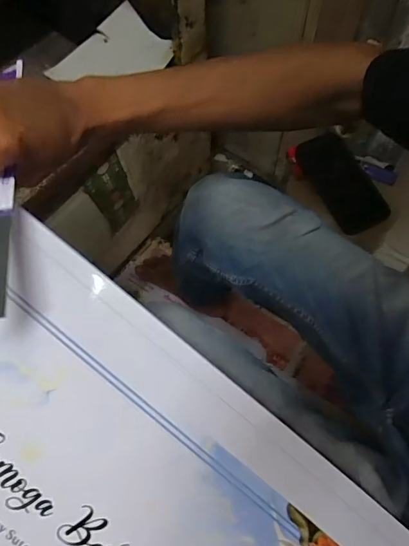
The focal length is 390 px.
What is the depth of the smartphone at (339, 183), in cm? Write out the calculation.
Opposite edges: (309, 139), (372, 227)
Real size across the line of sight ≈ 18.2 cm
Size in the image = √((372 − 309)² + (227 − 139)²) = 108 px
Distance from the camera = focal length × real size ÷ size in the image = 390 × 18.2 ÷ 108 = 65.7 cm
